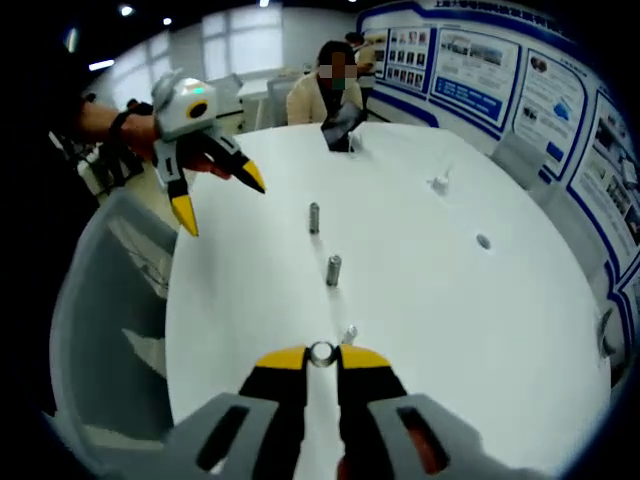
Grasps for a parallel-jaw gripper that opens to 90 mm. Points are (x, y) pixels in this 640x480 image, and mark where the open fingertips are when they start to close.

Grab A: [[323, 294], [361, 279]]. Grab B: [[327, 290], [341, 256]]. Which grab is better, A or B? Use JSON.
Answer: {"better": "B", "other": "misses"}

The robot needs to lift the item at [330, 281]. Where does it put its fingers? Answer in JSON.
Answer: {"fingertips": [[321, 282], [346, 264]]}

